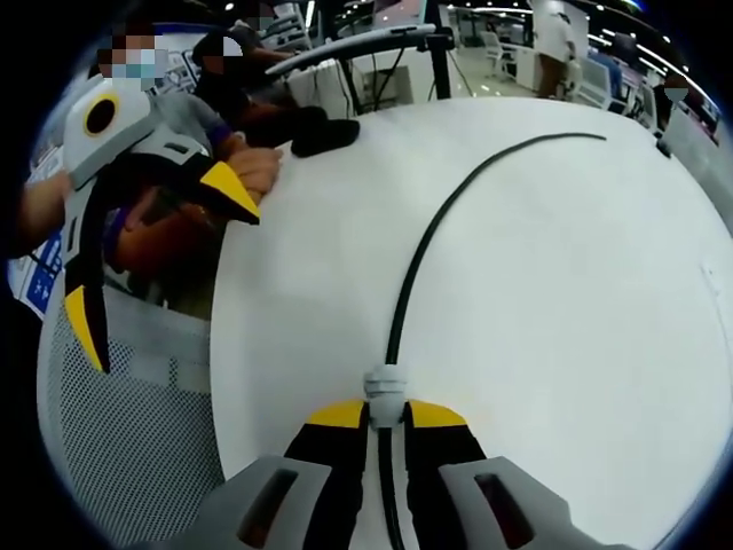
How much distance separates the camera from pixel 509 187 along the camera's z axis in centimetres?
19.3

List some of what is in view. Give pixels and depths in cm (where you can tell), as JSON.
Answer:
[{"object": "gland", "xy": [386, 382], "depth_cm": 11.4}, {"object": "cable", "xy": [433, 229]}]

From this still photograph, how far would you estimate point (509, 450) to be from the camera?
96 millimetres

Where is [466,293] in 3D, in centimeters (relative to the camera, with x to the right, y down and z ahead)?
(5.8, 0.6, 15.0)

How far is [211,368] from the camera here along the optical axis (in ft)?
0.51

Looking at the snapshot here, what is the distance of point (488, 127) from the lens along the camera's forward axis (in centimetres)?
25.9

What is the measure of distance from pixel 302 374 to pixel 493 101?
1.669ft

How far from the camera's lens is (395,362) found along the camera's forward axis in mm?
133

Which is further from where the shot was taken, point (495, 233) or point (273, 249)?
point (273, 249)

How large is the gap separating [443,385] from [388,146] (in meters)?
0.27

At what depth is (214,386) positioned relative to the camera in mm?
148

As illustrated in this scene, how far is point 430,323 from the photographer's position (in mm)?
145

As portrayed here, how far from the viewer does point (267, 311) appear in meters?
0.17

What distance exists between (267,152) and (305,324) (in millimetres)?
225

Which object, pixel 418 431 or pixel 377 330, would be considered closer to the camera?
pixel 418 431

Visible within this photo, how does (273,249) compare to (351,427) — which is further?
(273,249)

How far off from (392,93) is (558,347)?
2.14 m

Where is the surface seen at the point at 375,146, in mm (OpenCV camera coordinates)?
(-3, -173, 268)
